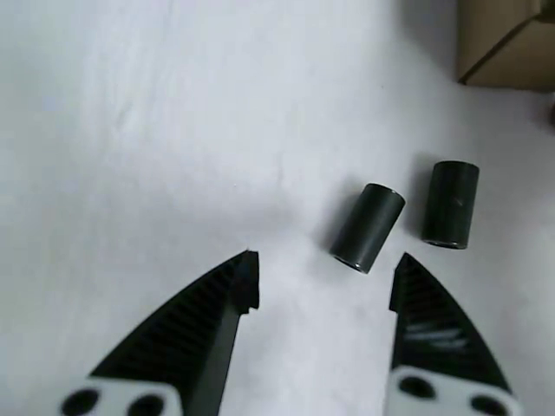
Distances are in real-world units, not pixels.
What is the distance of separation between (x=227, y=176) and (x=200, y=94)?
0.037 metres

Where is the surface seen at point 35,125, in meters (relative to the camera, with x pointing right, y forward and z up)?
(-0.097, 0.162, 0.032)

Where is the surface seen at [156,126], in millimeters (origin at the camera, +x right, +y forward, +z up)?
(-48, 164, 33)

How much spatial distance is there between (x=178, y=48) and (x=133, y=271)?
95mm

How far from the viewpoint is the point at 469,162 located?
168 mm

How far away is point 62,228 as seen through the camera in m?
0.159

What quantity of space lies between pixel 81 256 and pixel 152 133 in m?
0.057

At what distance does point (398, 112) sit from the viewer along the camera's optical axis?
0.554 feet

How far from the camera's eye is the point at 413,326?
90mm

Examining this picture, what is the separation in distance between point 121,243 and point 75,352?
0.148 ft

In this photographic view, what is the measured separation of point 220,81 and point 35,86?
0.251ft

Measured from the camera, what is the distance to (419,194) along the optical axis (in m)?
0.166

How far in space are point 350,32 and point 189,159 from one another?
0.089 metres

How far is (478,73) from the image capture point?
16.3 centimetres

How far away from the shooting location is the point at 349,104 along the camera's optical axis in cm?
16.8

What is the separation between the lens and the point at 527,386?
0.160 metres

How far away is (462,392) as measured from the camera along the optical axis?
0.232 feet

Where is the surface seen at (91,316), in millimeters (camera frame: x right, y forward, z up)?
(-71, 156, -44)
